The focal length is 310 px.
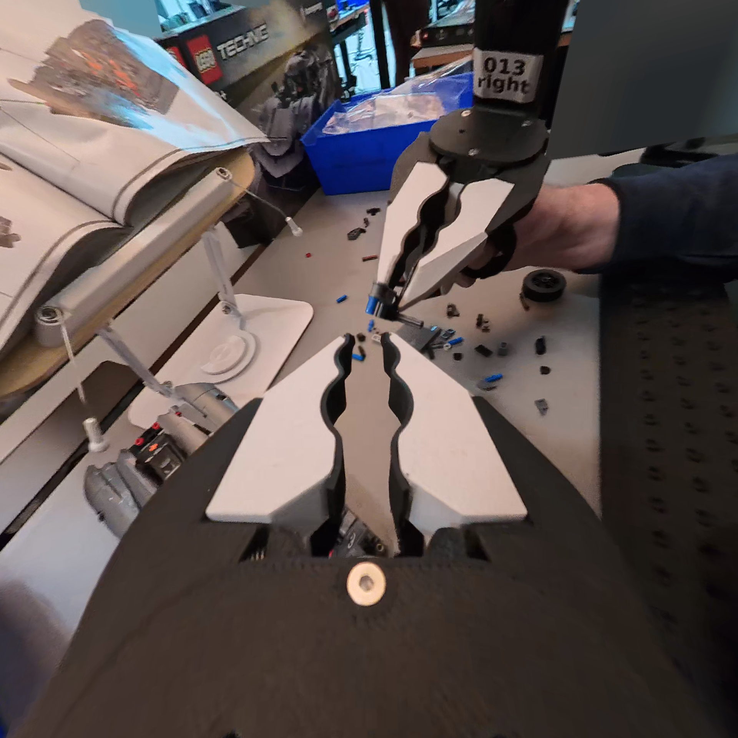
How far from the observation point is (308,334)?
1.311 feet

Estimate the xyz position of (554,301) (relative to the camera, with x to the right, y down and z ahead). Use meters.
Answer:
(0.209, -0.075, 0.348)

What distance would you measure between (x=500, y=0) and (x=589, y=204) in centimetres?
15.7

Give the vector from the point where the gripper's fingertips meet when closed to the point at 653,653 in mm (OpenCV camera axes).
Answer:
(41, 57, -106)

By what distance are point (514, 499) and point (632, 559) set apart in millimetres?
206

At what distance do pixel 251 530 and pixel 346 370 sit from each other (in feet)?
0.239

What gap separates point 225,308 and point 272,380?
140mm

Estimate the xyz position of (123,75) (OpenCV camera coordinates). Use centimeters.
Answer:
(-21.9, -26.2, 27.6)

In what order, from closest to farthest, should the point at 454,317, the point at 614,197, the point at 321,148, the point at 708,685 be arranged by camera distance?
the point at 708,685, the point at 614,197, the point at 454,317, the point at 321,148

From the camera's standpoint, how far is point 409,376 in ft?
0.340

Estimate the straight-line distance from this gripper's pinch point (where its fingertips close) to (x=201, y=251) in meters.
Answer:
0.583

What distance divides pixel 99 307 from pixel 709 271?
515 mm

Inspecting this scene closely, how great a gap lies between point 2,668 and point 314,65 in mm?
883

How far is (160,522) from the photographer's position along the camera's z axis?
0.062 m

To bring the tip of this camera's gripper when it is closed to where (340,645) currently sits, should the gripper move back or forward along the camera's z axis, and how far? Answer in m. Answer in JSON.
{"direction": "back", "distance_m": 0.109}

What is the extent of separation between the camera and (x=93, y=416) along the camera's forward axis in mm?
389

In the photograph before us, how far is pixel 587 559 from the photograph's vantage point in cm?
5.6

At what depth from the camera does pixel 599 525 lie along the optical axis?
0.061 metres

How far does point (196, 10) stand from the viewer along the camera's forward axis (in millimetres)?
3170

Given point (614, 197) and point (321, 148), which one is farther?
point (321, 148)

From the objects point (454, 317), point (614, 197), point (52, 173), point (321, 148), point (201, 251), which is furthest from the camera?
point (201, 251)

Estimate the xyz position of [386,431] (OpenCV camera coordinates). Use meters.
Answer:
(0.017, 0.060, 0.297)

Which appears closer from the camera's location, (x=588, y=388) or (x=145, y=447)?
(x=145, y=447)

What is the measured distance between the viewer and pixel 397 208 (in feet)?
0.617

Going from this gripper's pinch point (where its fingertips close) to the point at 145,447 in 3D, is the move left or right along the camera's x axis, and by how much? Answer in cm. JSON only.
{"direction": "left", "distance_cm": 16.8}

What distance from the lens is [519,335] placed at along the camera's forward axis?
0.331 m

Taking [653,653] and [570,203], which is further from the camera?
[570,203]
